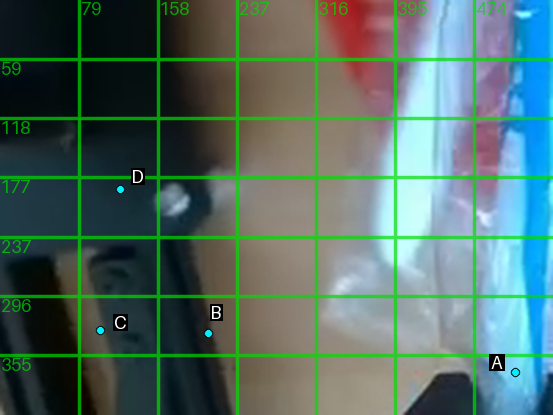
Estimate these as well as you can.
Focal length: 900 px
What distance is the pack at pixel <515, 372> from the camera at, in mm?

96

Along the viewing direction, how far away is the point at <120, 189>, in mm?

266

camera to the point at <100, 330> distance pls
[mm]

304

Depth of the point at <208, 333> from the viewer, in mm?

285

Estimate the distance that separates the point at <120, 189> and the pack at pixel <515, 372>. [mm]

185

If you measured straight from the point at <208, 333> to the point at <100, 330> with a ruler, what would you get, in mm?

40

